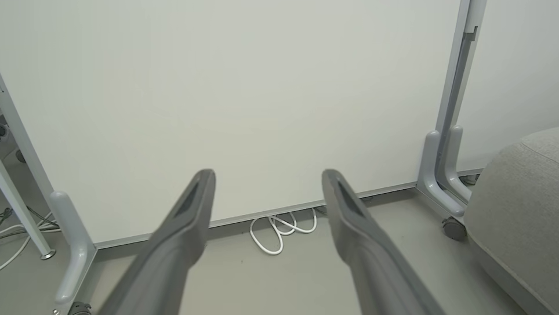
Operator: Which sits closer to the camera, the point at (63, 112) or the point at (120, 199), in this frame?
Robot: point at (63, 112)
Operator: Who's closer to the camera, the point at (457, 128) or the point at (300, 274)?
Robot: point at (300, 274)
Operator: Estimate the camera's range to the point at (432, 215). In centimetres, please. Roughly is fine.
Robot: 84
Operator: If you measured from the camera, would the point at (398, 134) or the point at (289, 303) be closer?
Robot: point at (289, 303)
